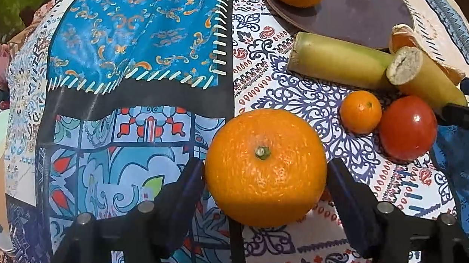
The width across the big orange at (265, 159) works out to 6 centimeters.
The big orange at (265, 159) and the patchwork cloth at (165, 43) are 17 centimeters apart.
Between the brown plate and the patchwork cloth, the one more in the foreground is the patchwork cloth.
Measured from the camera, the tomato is 14 centimeters away.
